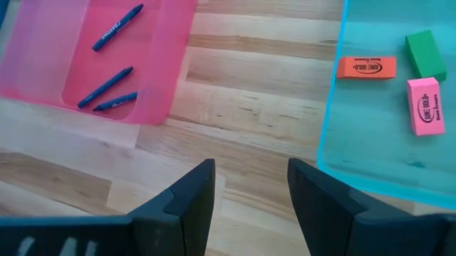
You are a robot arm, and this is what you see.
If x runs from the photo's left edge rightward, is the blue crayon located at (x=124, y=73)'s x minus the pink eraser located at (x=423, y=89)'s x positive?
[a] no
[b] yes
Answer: a
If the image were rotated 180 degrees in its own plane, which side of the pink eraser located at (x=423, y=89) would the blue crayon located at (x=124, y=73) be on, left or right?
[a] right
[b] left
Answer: a
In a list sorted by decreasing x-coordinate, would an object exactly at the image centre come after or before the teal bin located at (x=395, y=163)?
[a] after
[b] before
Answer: a
